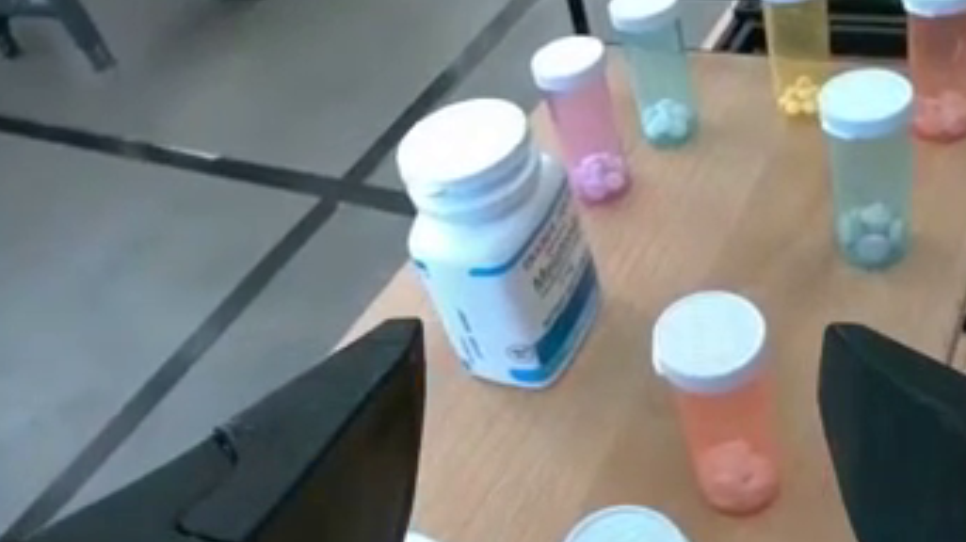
From the camera's viewpoint, the closer of the white bottle at pixel (498, 244) and the pink vial at pixel (571, 60) is the white bottle.
Lengthwise, the white bottle at pixel (498, 244) comes in at around 9 centimeters.
